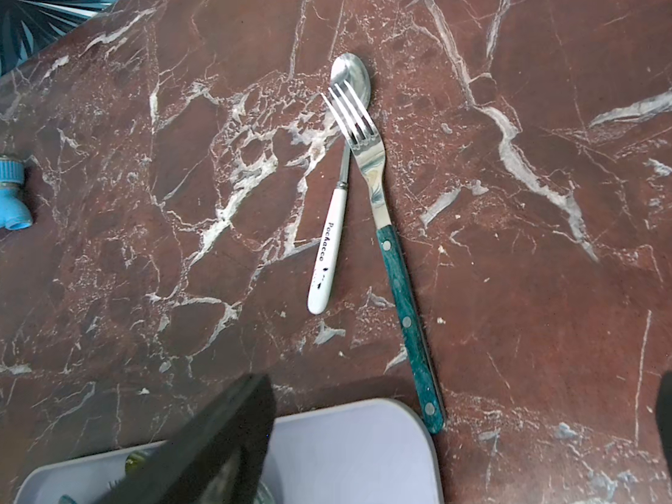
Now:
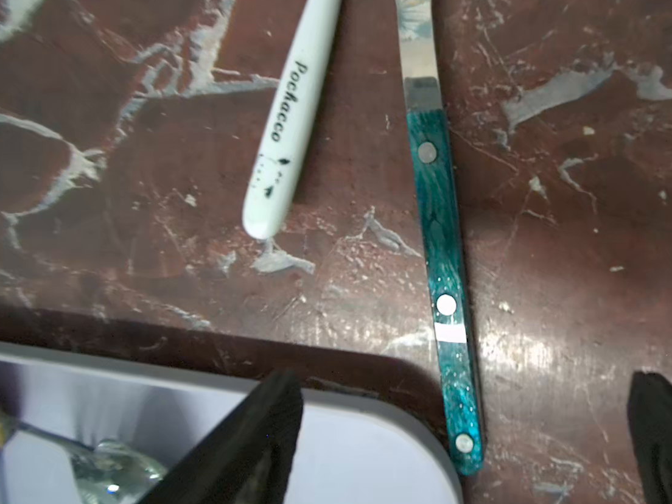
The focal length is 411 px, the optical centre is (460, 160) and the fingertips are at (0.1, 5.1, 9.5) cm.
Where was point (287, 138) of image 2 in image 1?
[326, 258]
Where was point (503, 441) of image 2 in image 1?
[456, 410]
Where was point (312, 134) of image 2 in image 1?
[338, 256]
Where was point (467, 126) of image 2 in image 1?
[407, 231]
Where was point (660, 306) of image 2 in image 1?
[512, 292]
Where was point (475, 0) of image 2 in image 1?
[401, 176]
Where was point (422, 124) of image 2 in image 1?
[382, 233]
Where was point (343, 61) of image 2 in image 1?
[350, 220]
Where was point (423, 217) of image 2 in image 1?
[390, 279]
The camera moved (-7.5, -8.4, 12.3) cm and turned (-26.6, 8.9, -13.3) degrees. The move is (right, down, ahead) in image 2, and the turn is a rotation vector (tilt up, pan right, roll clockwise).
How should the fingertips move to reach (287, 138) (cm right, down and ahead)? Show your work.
In image 1: (326, 258)
Lens distortion: small, but non-square pixels can throw off triangulation
Estimated depth ≈ 13.0 cm
Right of the camera = (x - centre x) × depth / focal length = (287 - 460) × 13.0 / 411 = -5.5 cm
Down from the camera = (y - centre y) × depth / focal length = (138 - 160) × 13.0 / 411 = -0.7 cm
From the fingertips = (right, down, depth) - fingertips = (-5.5, -0.7, 13.0) - (0.1, 5.1, 9.5) = (-5.6, -5.8, 3.5) cm
Between the fingers? no
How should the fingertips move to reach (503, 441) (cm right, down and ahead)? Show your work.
In image 1: (456, 410)
Lens distortion: small
Without the rotation = (456, 410) rotated by (26.6, -8.9, 13.3) degrees = (366, 184)
Parallax in y = 184 - 441 = -257 px
Pixels from centre = 184 - 160 = 24 px
Depth = (focal length × move down - pixels from centre × move ahead) / parallax = (411 × (-8.4) - 24 × 12.3) / (-257) = (-3452.4 - 295.2) / (-257) = -3747.6 / (-257) = 14.6 cm
Right of the camera ≈ 1.5 cm
Down from the camera ≈ 9.4 cm
From the fingertips = (right, down, depth) - fingertips = (1.5, 9.4, 14.6) - (0.1, 5.1, 9.5) = (1.4, 4.3, 5.1) cm
Between the fingers? no
